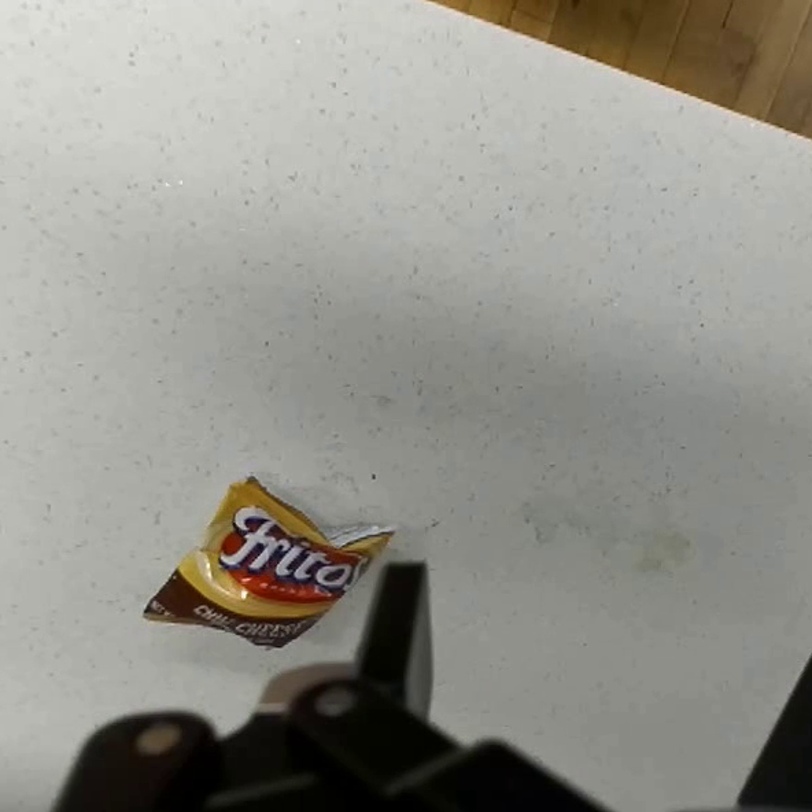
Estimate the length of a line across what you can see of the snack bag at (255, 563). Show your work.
Actual size ≈ 9.6 cm
Edge pixels: (207, 530), (326, 612)
Size in pixels = √((326 − 207)² + (612 − 530)²) = 145 px
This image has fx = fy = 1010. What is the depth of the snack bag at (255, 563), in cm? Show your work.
Depth = focal length × actual size ÷ size in pixels = 1010 × 9.6 ÷ 145 = 66.9 cm
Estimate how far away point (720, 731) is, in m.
0.812
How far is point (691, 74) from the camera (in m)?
1.416
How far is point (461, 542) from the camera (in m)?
0.690
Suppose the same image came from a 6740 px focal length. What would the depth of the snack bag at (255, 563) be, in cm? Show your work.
Depth = focal length × actual size ÷ size in pixels = 6740 × 9.6 ÷ 145 = 446.2 cm
